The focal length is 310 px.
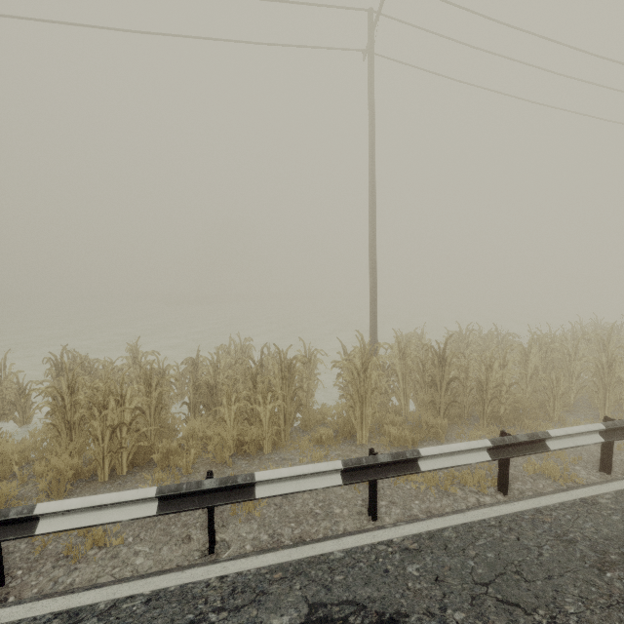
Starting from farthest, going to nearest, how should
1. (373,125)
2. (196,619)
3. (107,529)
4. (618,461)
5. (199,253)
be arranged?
(199,253) → (373,125) → (618,461) → (107,529) → (196,619)

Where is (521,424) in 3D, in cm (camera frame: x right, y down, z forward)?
(458, 246, 683)

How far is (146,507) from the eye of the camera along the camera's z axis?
3.17m

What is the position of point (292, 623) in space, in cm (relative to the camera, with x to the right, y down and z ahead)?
(-17, 263, 264)

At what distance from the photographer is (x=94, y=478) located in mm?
4988

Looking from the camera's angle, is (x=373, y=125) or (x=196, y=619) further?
(x=373, y=125)

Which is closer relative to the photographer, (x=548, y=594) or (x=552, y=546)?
(x=548, y=594)

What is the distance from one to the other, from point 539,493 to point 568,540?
105 centimetres

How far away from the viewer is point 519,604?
2.77 metres

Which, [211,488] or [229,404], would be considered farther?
[229,404]

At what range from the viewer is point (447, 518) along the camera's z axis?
389 centimetres

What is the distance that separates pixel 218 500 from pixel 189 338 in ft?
66.1

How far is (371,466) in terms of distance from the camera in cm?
377

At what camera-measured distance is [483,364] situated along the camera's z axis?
22.1 ft

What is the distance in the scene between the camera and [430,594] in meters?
2.88

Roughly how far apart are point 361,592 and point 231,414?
3.38 m

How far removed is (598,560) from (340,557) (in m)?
2.65

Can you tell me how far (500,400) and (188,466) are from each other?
21.2 feet

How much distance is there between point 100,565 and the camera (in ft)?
11.2

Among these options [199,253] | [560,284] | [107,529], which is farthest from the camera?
[560,284]

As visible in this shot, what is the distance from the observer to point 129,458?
5.07m
